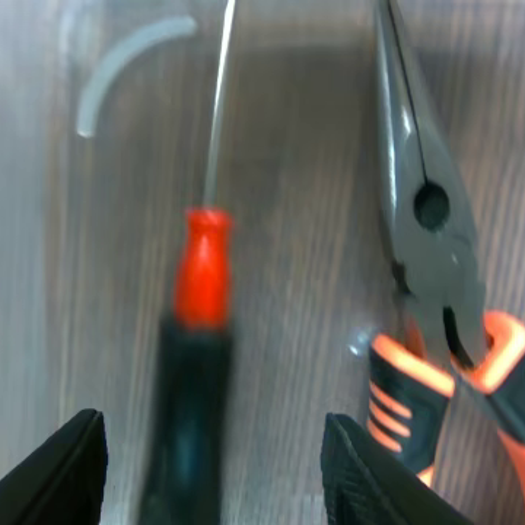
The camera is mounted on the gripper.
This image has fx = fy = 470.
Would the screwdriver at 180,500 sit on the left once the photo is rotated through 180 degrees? No
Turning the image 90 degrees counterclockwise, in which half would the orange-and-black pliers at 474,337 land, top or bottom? Top
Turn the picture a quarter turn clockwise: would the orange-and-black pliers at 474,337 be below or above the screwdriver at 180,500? Below
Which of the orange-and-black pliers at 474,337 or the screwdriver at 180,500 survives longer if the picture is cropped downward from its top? The screwdriver
